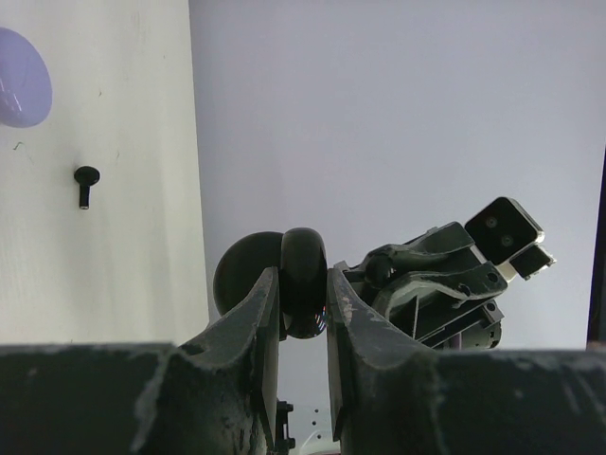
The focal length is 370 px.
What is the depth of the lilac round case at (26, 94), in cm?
19.6
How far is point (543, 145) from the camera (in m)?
0.812
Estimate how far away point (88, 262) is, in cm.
28.9
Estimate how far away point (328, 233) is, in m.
0.806
